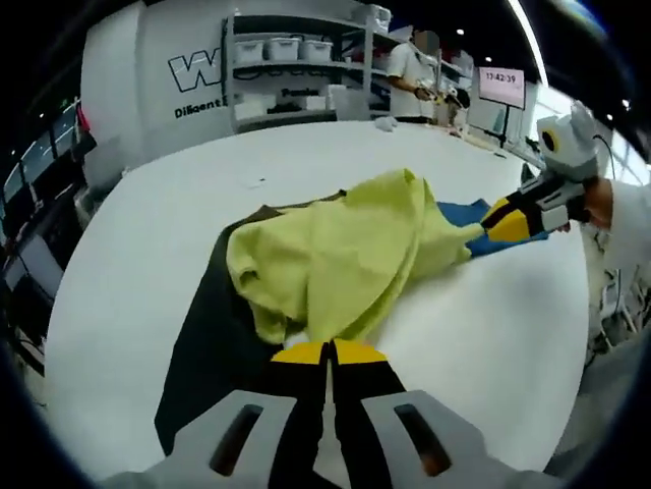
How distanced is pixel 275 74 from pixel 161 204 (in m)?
2.514

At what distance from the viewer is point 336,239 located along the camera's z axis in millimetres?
172

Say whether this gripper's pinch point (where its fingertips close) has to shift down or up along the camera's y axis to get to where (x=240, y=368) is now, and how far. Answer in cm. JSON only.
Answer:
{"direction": "down", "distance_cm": 3.8}

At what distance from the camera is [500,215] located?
0.613ft

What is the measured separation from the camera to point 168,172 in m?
0.465

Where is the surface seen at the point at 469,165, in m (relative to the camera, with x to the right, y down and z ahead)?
(0.452, -0.254, 0.561)

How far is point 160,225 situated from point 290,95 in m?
2.636

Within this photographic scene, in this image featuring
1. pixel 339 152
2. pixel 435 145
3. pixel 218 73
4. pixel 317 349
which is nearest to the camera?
pixel 317 349

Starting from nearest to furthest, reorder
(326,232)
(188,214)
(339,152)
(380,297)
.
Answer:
(380,297)
(326,232)
(188,214)
(339,152)

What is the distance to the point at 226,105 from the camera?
1.847 m

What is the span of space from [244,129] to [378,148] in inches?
79.73

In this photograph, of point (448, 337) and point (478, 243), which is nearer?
point (448, 337)

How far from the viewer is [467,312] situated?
17.1 centimetres

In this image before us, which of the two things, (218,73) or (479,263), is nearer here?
(479,263)

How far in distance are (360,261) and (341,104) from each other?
2.164 m

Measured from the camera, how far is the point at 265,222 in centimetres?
17.0

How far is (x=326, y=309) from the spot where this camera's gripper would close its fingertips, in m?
0.019

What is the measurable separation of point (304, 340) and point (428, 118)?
1.714 meters

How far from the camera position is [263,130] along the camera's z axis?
801 mm

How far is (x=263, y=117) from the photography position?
1.676 meters

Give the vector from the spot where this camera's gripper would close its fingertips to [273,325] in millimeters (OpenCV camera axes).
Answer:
(-40, 11, 26)

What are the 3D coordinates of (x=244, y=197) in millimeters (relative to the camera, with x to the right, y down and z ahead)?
(-140, -76, 326)

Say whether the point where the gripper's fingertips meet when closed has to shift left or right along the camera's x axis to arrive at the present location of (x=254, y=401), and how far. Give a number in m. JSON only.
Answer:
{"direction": "left", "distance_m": 0.021}

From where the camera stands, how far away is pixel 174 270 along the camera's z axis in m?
0.200

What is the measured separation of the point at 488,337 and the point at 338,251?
165 millimetres

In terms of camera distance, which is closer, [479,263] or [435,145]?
[479,263]

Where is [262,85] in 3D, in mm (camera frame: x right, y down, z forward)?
(-786, -1850, 1925)
